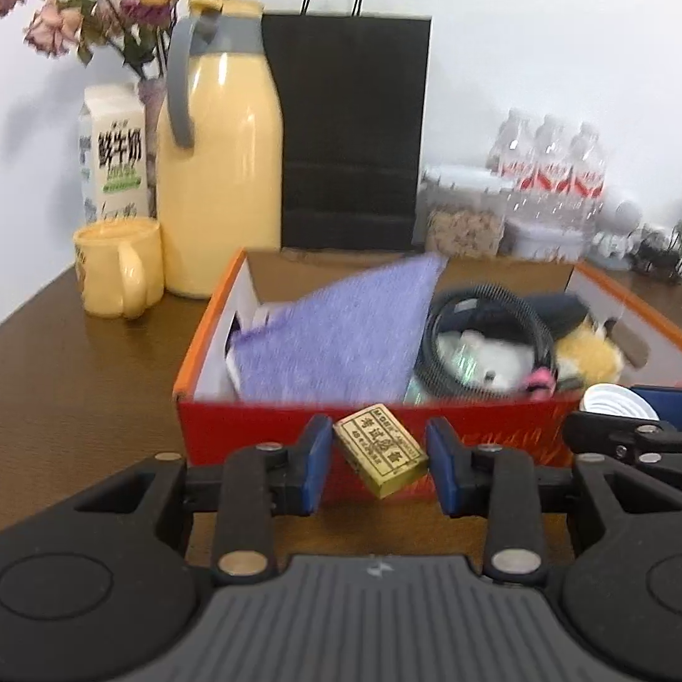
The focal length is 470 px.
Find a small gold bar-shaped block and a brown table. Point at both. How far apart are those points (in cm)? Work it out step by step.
Small gold bar-shaped block: at (382, 449), depth ≈ 14.6 cm
Brown table: at (41, 395), depth ≈ 28.2 cm
Difference in the image plane ≈ 26.0 cm
Depth difference = 28.2 - 14.6 = 13.6 cm
Distance = √(difference in the image plane² + depth difference²) = √(26.0² + 13.6²) = 29.3 cm
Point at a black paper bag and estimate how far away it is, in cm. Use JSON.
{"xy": [351, 132], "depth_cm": 55.7}
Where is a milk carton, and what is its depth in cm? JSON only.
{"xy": [113, 157], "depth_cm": 46.8}
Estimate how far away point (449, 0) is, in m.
0.58
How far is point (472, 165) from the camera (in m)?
0.70
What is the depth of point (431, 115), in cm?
66.0
